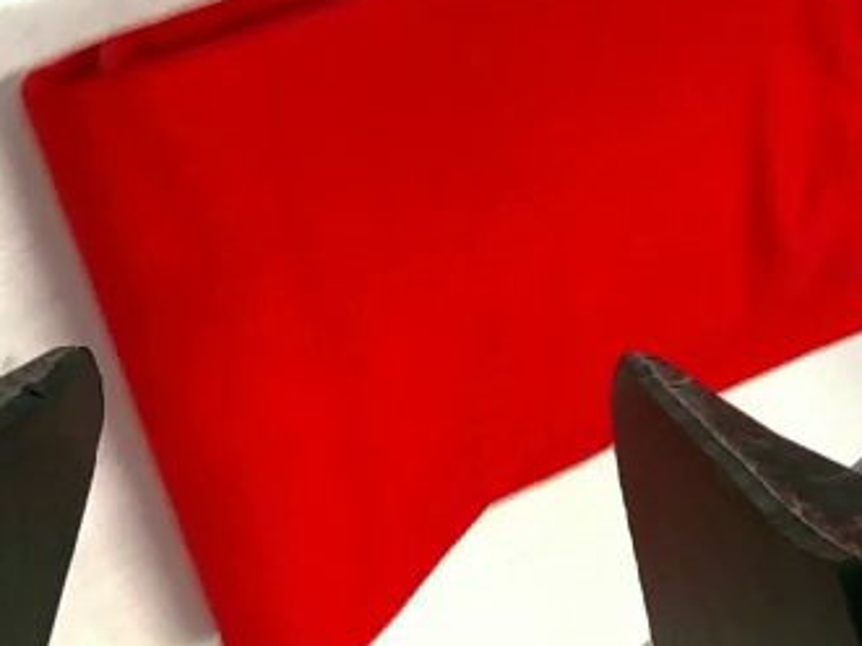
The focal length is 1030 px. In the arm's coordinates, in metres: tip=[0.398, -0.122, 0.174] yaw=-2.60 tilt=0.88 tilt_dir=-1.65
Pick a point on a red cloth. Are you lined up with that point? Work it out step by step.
Red cloth: at (712, 97)
Spot straight below the gripper: (66, 240)
Error right in the image ≈ 0.249 m
Error up in the image ≈ 0.029 m
Image right, in the arm's axes = (cos(yaw), sin(yaw)) = (cos(-2.60), sin(-2.60)) = (-0.857, -0.516)
Image up, in the arm's axes = (-sin(yaw), cos(yaw)) = (0.516, -0.857)
Move = error right × image right + error up × image up = 0.249 × (-0.857, -0.516) + 0.029 × (0.516, -0.857) = (-0.198, -0.153) m
Goal = tip + move = (0.398, -0.122) + (-0.198, -0.153) = (0.200, -0.275) m
Distance to move = √((-0.198)² + (-0.153)²) = 0.250 m
Lined up (within 0.02 m)? 0.250 ≥ 0.02, so no
